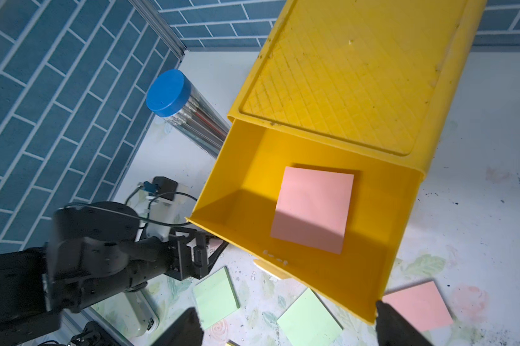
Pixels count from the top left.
**Question:** If the light green sticky note seen at (309, 326) were shoved sideways into the blue lid seen at (169, 91), which side of the light green sticky note seen at (309, 326) would take the hit, right or left, as the camera sees it?
A) left B) right
**Answer:** A

**Question:** Which direction, right or left, do you sweep the blue lid seen at (169, 91) to get it farther from the gripper, as the camera sees it?
A) left B) right
**Answer:** A

**Question:** For a loop over y counting up from 0 in top-left-origin pixel coordinates, which is reached first, the blue lid seen at (169, 91) or the light green sticky note seen at (309, 326)?
A) the light green sticky note B) the blue lid
**Answer:** B

